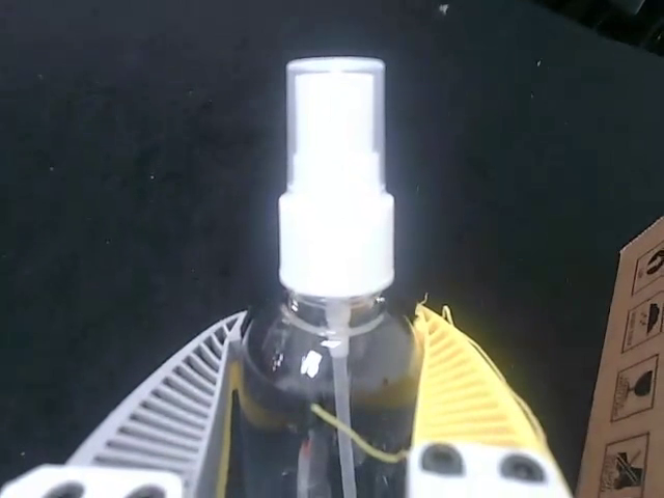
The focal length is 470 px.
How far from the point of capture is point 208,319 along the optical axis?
20.7cm

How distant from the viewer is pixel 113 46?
27.8 cm

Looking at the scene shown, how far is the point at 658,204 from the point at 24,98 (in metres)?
0.364

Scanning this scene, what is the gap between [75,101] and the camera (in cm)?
26.0

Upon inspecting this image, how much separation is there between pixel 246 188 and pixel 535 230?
157mm

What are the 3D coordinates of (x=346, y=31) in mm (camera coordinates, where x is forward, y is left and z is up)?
(314, -17, 141)

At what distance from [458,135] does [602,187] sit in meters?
0.089

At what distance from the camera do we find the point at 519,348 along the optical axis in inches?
8.68

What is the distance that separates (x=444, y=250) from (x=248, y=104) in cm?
14.0

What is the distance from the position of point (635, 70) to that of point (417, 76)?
16.4 cm

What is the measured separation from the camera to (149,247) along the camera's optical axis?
22.1 cm

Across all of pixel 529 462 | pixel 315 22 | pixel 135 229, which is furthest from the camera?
pixel 315 22

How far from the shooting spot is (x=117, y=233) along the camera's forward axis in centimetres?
22.3

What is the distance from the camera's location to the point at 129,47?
0.918ft

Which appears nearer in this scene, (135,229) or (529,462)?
(529,462)

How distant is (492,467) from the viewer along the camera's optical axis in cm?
7.5

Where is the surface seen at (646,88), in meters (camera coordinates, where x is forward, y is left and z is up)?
(0.325, -0.226, 0.107)

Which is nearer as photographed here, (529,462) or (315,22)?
(529,462)

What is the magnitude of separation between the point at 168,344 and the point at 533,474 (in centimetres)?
15.8

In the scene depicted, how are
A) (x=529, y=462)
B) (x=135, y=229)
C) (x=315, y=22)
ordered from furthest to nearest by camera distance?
(x=315, y=22), (x=135, y=229), (x=529, y=462)

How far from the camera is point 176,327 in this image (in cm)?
20.4

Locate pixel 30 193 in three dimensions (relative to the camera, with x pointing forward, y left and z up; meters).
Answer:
(0.228, 0.140, 0.024)

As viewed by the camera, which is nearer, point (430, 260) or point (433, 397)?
point (433, 397)
